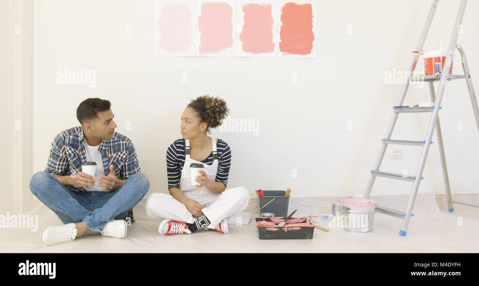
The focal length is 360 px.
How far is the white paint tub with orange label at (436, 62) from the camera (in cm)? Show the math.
Edges: (423, 62), (452, 62)
True size across the view ≈ 20.7 cm
Apparent size = 452 - 423 = 29 px
Distance from the camera = focal length × true size / apparent size = 360 × 20.7 / 29 = 257.0 cm
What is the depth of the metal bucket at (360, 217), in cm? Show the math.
Edges: (339, 204), (376, 204)
True size across the view ≈ 24.7 cm
Apparent size = 376 - 339 = 37 px
Distance from the camera = focal length × true size / apparent size = 360 × 24.7 / 37 = 240.3 cm
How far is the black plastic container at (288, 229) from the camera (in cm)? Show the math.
Edges: (257, 228), (314, 228)
True size across the view ≈ 35.0 cm
Apparent size = 314 - 257 = 57 px
Distance from the camera = focal length × true size / apparent size = 360 × 35.0 / 57 = 221.1 cm
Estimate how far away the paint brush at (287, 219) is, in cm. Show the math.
Edges: (278, 226), (297, 210)
True size across the view ≈ 16.3 cm
Apparent size = √((297 - 278)² + (226 - 210)²) = 25 px
Distance from the camera = focal length × true size / apparent size = 360 × 16.3 / 25 = 234.7 cm
